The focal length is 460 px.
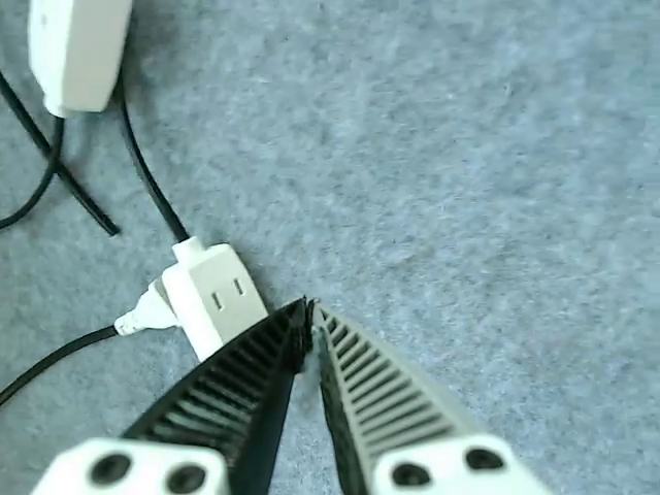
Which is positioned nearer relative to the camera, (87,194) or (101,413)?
(87,194)

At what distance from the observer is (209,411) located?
8.9 cm

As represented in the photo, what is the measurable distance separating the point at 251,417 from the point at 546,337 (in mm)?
142

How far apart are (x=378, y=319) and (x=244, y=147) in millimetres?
89

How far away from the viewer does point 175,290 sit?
0.185 m

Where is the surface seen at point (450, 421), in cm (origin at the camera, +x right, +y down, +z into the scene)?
(2.2, 3.1, 8.5)

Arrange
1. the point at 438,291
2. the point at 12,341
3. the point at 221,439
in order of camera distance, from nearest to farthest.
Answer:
the point at 221,439 → the point at 438,291 → the point at 12,341

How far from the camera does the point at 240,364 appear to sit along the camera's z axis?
103mm

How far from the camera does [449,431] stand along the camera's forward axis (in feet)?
0.271

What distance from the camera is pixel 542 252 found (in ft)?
0.573

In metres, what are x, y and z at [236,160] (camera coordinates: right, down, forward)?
(-0.037, -0.034, 0.182)

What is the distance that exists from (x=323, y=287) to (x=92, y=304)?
4.57 inches

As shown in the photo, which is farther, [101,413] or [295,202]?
[101,413]

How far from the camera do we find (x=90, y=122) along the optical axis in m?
0.188

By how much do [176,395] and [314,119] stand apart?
0.112 m

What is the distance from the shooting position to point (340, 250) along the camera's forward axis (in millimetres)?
189

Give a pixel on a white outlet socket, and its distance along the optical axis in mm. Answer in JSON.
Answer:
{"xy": [211, 299], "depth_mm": 184}

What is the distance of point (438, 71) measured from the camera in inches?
6.18
